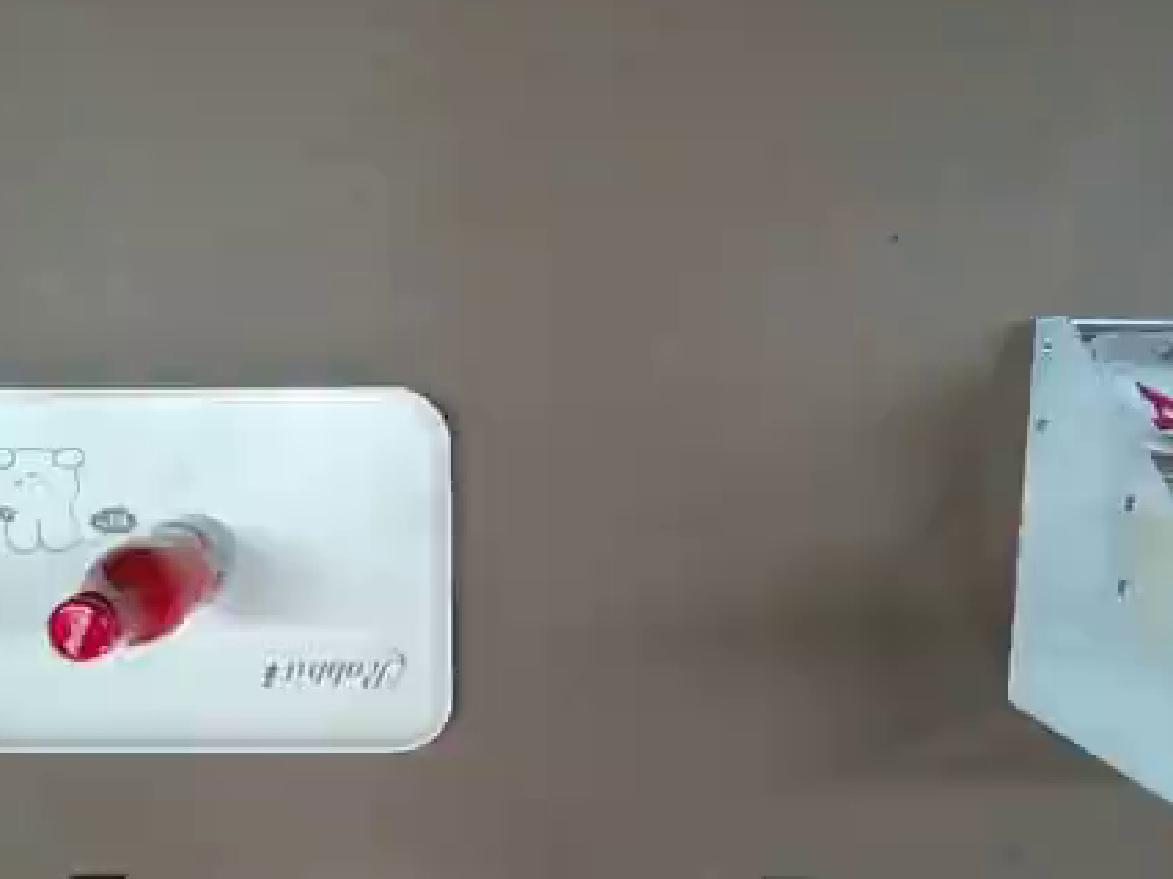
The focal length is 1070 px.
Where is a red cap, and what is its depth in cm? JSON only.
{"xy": [83, 624], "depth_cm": 46.2}
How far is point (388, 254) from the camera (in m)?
0.614
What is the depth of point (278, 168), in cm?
60.5
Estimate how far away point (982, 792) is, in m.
0.676
